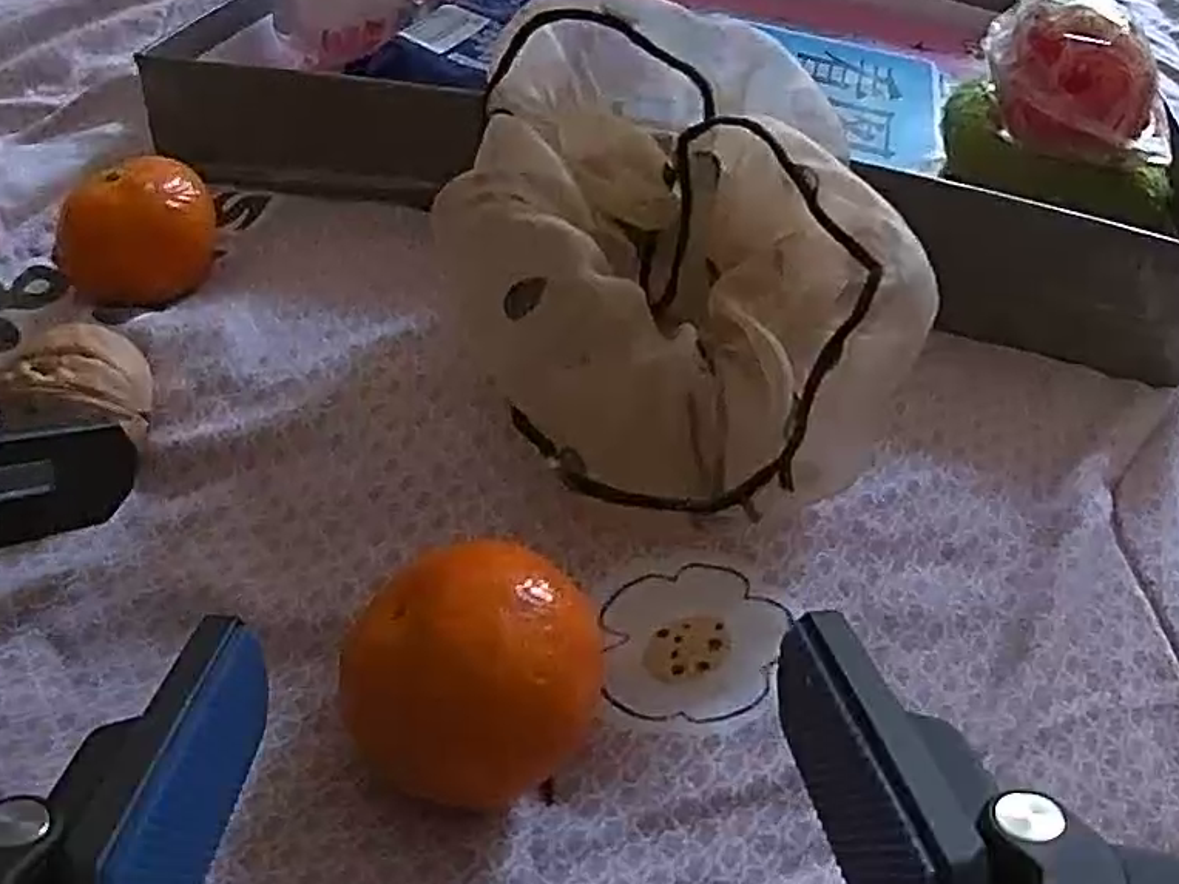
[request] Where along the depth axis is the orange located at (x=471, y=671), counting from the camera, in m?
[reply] 0.117 m
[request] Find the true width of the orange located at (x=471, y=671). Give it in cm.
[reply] 3.6 cm
